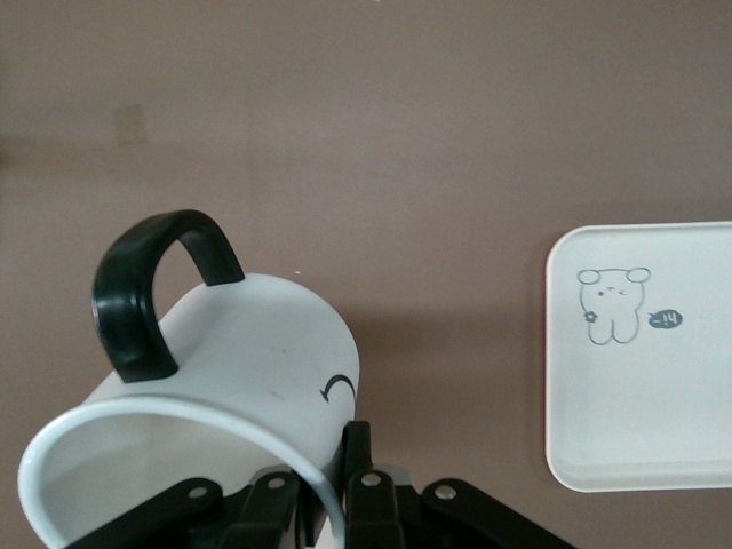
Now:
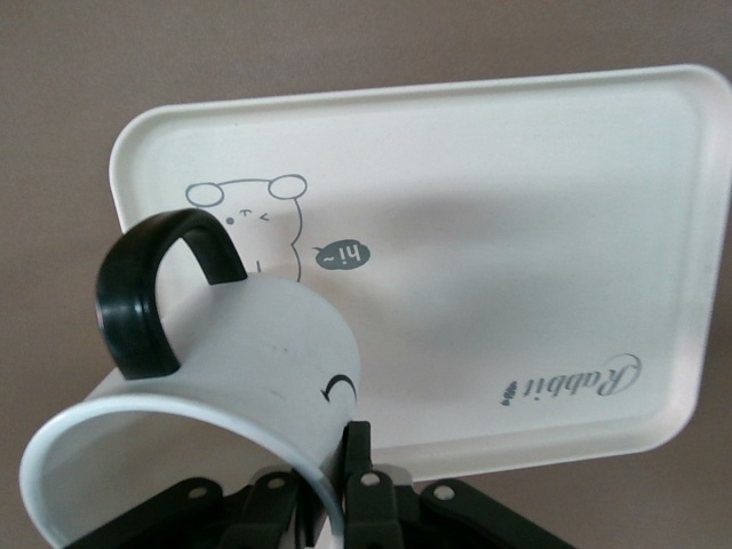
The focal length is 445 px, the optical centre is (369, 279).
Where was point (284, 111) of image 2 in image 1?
[642, 232]
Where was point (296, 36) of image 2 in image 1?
[653, 191]
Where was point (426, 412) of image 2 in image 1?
[709, 434]
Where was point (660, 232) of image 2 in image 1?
out of view
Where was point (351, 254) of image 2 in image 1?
[671, 319]
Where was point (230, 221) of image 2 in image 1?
[601, 293]
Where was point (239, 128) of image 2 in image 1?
[615, 240]
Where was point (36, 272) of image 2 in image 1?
[476, 319]
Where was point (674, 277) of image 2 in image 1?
out of view
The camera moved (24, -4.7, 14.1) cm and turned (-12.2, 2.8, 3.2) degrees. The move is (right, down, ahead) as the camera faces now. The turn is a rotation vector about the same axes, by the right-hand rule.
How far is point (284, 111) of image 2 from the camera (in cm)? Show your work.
Same point in image 1: (642, 232)
Lens distortion: small
Without the rotation = (642, 232) rotated by (12.2, -2.8, -3.2) degrees = (620, 120)
Disparity in x = 620 - 284 = 336 px
Pixels from centre = 620 - 369 = 251 px
Depth = (focal length × move right - pixels from centre × move ahead) / disparity = (445 × 24 - 251 × 14.1) / 336 = (10680 - 3539.1) / 336 = 7140.9 / 336 = 21.3 cm
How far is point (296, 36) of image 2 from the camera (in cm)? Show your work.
Same point in image 1: (653, 191)
Lens distortion: small
Without the rotation = (653, 191) rotated by (12.2, -2.8, -3.2) degrees = (634, 75)
Disparity in x = 634 - 296 = 338 px
Pixels from centre = 634 - 369 = 265 px
Depth = (focal length × move right - pixels from centre × move ahead) / disparity = (445 × 24 - 265 × 14.1) / 338 = (10680 - 3736.5) / 338 = 6943.5 / 338 = 20.5 cm
